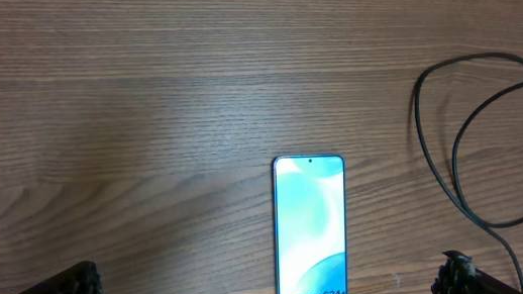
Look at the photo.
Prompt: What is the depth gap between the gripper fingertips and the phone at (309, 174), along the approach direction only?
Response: Something like 21.9 centimetres.

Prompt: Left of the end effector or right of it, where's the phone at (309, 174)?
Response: Right, I think.

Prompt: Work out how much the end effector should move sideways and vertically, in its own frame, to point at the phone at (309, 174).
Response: It's 5.0 centimetres right and 8.2 centimetres down in the gripper's frame.

